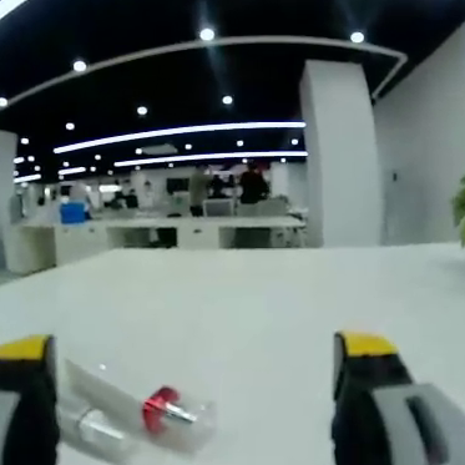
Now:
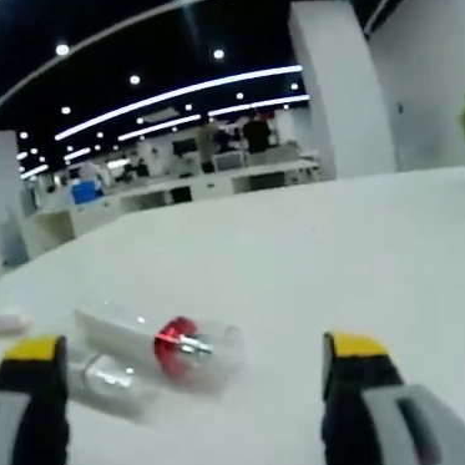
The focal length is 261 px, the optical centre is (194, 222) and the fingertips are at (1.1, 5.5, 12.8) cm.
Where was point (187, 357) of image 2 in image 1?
[170, 421]
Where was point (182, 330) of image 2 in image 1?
[167, 399]
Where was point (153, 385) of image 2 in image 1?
[136, 438]
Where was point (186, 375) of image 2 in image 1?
[166, 433]
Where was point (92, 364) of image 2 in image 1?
[85, 417]
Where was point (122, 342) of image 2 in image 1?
[112, 398]
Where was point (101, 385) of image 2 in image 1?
[92, 435]
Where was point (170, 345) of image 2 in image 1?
[156, 411]
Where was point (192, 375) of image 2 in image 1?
[172, 435]
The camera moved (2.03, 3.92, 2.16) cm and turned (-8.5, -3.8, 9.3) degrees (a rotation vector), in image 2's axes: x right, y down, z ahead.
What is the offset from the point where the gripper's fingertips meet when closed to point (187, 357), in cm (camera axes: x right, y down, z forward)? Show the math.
In image 1: (170, 421)
Lens distortion: too large to triangulate
Estimated depth ~ 15.6 cm
Right of the camera ~ -0.5 cm
Down from the camera ~ 8.9 cm
Offset = (right, down, depth) - fingertips = (-0.5, 8.9, 15.6) - (1.1, 5.5, 12.8) = (-1.6, 3.4, 2.8) cm
Between the fingers? no
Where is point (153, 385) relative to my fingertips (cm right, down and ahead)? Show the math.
In image 1: (136, 438)
Lens distortion: significant, but it mostly cancels in the depth
With the camera's turn undone = (136, 438) rotated by (8.5, 3.8, -9.3) degrees = (188, 383)
Shift in x = 188 - 153 = 35 px
Pixels from centre = 188 - 194 = -6 px
Depth = (focal length * move right - pixels from centre * move ahead) / shift = (261 * 2.03 - (-6) * 2.16) / 35 = (529.83 - (-12.96)) / 35 = 542.79 / 35 = 15.5 cm
Right of the camera ~ -2.9 cm
Down from the camera ~ 11.4 cm
Offset = (right, down, depth) - fingertips = (-2.9, 11.4, 15.5) - (1.1, 5.5, 12.8) = (-4.0, 5.9, 2.7) cm
Between the fingers? no
